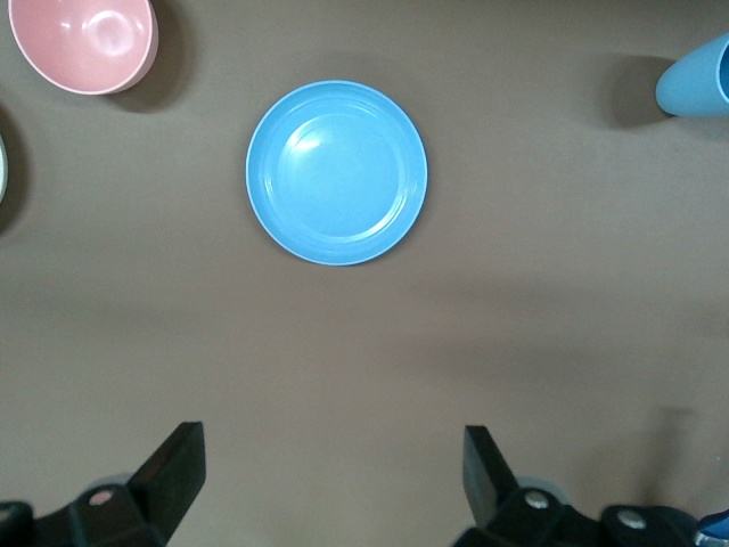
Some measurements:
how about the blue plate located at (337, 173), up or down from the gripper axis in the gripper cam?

up

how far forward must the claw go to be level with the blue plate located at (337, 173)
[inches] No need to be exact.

14

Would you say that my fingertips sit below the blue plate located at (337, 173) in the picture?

yes

